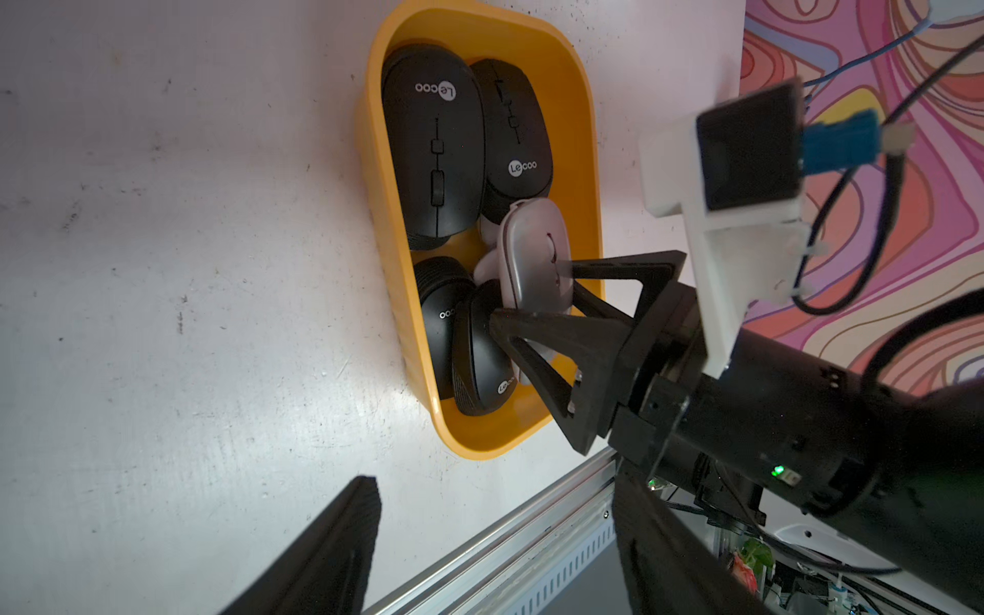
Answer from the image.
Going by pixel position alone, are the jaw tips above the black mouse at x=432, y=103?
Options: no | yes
no
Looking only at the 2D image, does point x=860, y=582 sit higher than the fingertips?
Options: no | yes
no
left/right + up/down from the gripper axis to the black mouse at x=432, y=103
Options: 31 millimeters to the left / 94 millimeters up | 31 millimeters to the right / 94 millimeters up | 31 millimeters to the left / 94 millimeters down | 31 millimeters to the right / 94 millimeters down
31 millimeters to the left / 94 millimeters up
